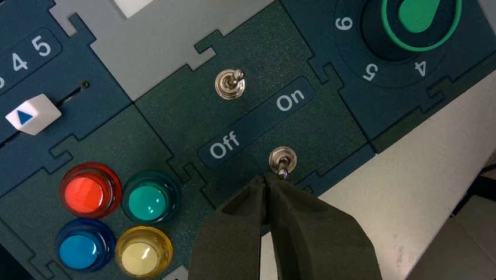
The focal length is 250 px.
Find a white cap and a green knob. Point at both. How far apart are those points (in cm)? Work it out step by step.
White cap: at (31, 113), depth ≈ 12.2 cm
Green knob: at (418, 17), depth ≈ 12.6 cm
Difference in the image plane ≈ 19.8 cm
Depth difference = 12.6 - 12.2 = 0.4 cm
Straight-line distance = √(difference in the image plane² + depth difference²) = √(19.8² + 0.4²) = 19.8 cm
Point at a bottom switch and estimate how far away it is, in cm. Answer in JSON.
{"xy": [282, 160], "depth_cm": 15.1}
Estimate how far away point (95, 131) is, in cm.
14.0
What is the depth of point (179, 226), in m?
0.152
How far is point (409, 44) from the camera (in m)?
0.129
